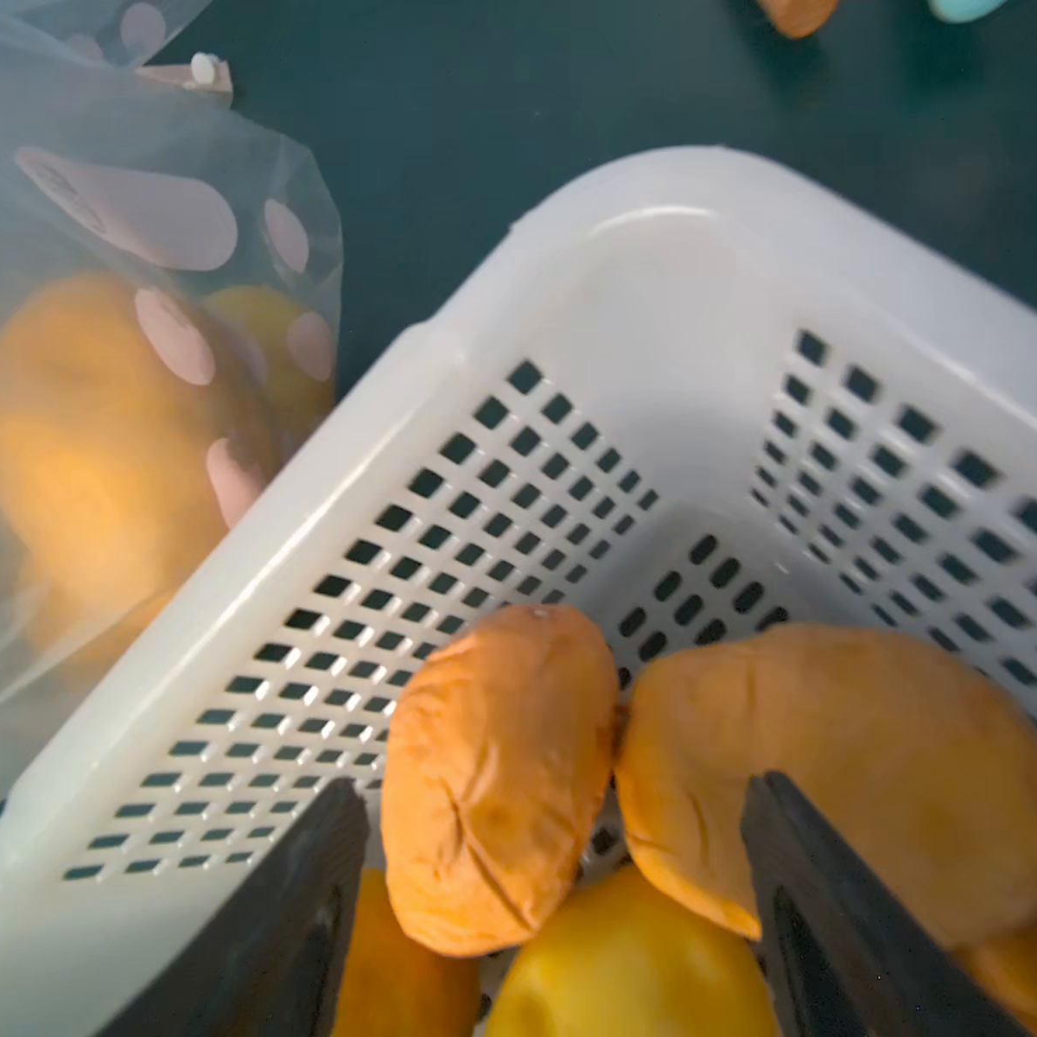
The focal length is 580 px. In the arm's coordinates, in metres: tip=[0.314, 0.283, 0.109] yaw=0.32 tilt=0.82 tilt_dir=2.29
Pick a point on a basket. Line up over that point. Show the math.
Basket: pixel (655, 259)
Going straight down, the gripper lands at: (618, 779)
Gap right in the picture ≈ 0.021 m
Gap up in the picture ≈ 0.095 m
Picture right, in the arm's axes = (cos(yaw), sin(yaw)) = (cos(0.32), sin(0.32)) = (0.949, 0.315)
Picture up, in the arm's axes = (-sin(yaw), cos(yaw)) = (-0.315, 0.949)
Move = gap right × picture right + gap up × picture up = 0.021 × (0.949, 0.315) + 0.095 × (-0.315, 0.949) = (-0.010, 0.097) m
Goal = tip + move = (0.314, 0.283) + (-0.010, 0.097) = (0.304, 0.380) m
Length of the move = √((-0.010)² + 0.097²) = 0.098 m
Lined up to begin with (within 0.02 m)? 0.098 ≥ 0.02, so no
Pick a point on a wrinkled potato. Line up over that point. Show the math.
Wrinkled potato: pixel (494, 781)
Going straight down, the gripper lands at: (618, 779)
Gap right in the picture ≈ -0.022 m
Gap up in the picture ≈ 0.001 m
Picture right, in the arm's axes = (cos(yaw), sin(yaw)) = (cos(0.32), sin(0.32)) = (0.949, 0.315)
Picture up, in the arm's axes = (-sin(yaw), cos(yaw)) = (-0.315, 0.949)
Move = gap right × picture right + gap up × picture up = -0.022 × (0.949, 0.315) + 0.001 × (-0.315, 0.949) = (-0.021, -0.006) m
Goal = tip + move = (0.314, 0.283) + (-0.021, -0.006) = (0.293, 0.277) m
Length of the move = √((-0.021)² + (-0.006)²) = 0.022 m
Lined up to begin with (within 0.02 m)? 0.022 ≥ 0.02, so no
